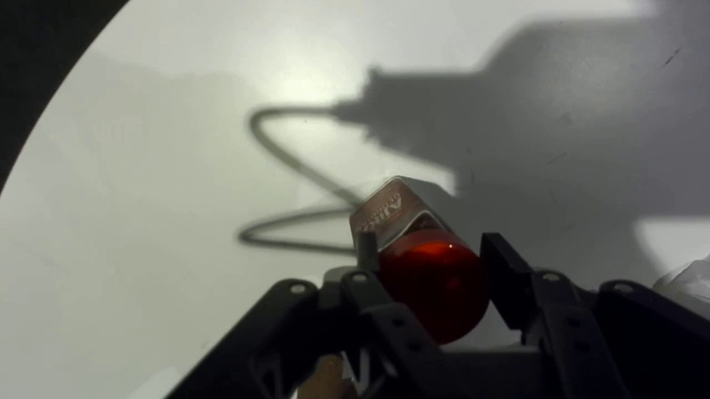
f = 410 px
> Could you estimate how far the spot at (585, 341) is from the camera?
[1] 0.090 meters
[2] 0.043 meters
1
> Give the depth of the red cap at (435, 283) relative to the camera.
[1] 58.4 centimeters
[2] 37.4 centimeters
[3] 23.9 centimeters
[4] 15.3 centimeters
4
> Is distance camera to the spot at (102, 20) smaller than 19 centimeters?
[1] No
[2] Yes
1
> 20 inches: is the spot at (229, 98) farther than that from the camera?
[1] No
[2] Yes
1
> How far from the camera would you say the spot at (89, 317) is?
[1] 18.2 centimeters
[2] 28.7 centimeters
2
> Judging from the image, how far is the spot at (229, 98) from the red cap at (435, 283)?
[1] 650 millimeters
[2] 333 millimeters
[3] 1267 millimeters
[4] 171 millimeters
4
